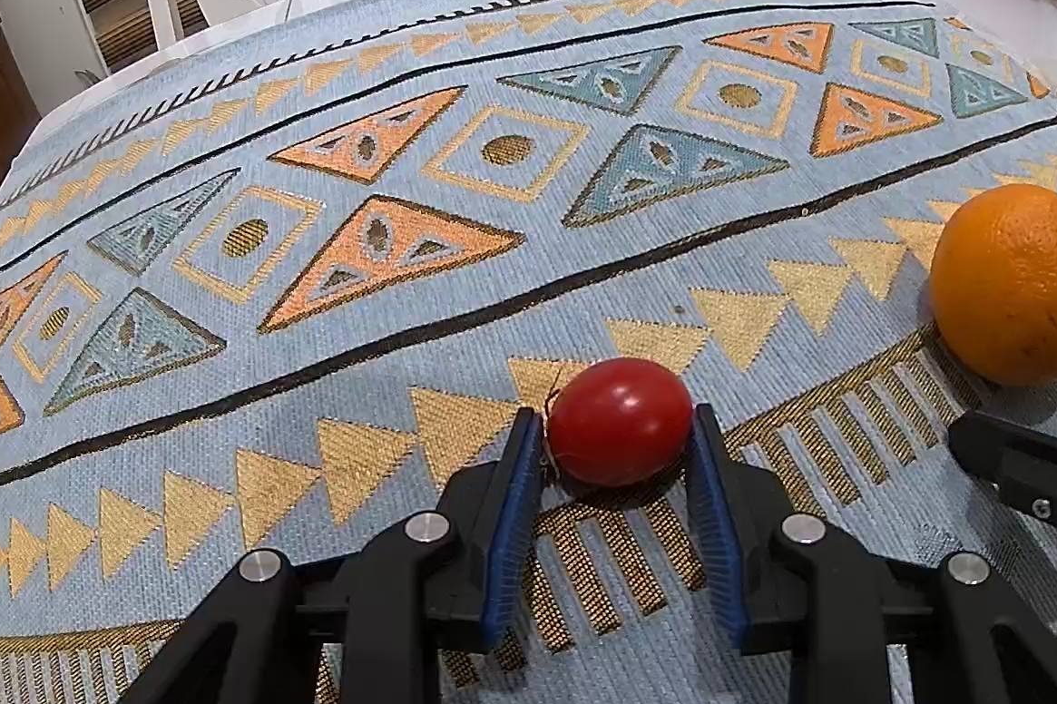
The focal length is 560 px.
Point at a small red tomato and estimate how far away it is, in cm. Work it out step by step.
Location: (621, 419)
Opposite edges: (548, 422), (690, 422)
Size in the image = 690 - 548 = 142 px
Physical size ≈ 2.9 cm
Distance = focal length × physical size / size in the image = 560 × 2.9 / 142 = 11.4 cm
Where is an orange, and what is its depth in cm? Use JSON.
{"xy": [1020, 288], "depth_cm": 11.2}
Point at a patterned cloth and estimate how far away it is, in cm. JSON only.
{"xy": [284, 284], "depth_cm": 15.5}
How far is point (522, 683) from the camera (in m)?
0.09
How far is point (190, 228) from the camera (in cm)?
16.9
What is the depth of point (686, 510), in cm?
11.7
